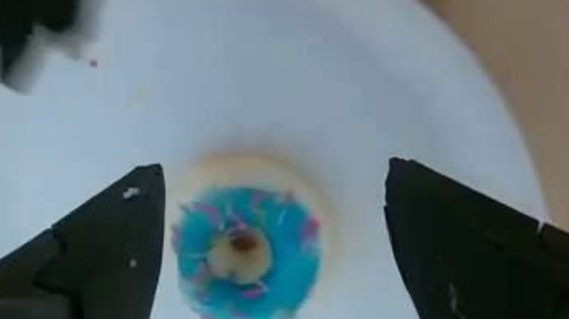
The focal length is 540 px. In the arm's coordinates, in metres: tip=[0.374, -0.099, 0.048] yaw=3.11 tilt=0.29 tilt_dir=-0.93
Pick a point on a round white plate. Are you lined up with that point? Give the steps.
Round white plate: at (351, 61)
Spot straight below the gripper: (287, 127)
Error right in the picture ≈ 0.017 m
Error up in the picture ≈ 0.020 m
Picture right, in the arm's axes = (cos(yaw), sin(yaw)) = (cos(3.11), sin(3.11)) = (-1.000, 0.032)
Picture up, in the arm's axes = (-sin(yaw), cos(yaw)) = (-0.032, -1.000)
Move = error right * picture right + error up * picture up = 0.017 * (-1.000, 0.032) + 0.020 * (-0.032, -1.000) = (-0.018, -0.019) m
New position = tip + move = (0.374, -0.099) + (-0.018, -0.019) = (0.356, -0.118) m
Length of the move = sqrt((-0.018)^2 + (-0.019)^2) = 0.026 m
Lined up (within 0.02 m)? 0.026 >= 0.02, so no
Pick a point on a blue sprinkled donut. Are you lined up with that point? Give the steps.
Blue sprinkled donut: at (243, 260)
Spot straight below the gripper: (287, 127)
Error right in the picture ≈ -0.012 m
Error up in the picture ≈ -0.038 m
Picture right, in the arm's axes = (cos(yaw), sin(yaw)) = (cos(3.11), sin(3.11)) = (-1.000, 0.032)
Picture up, in the arm's axes = (-sin(yaw), cos(yaw)) = (-0.032, -1.000)
Move = error right * picture right + error up * picture up = -0.012 * (-1.000, 0.032) + (-0.038) * (-0.032, -1.000) = (0.013, 0.038) m
New position = tip + move = (0.374, -0.099) + (0.013, 0.038) = (0.387, -0.061) m
Length of the move = sqrt(0.013^2 + 0.038^2) = 0.040 m
Lined up (within 0.02 m)? 0.040 >= 0.02, so no
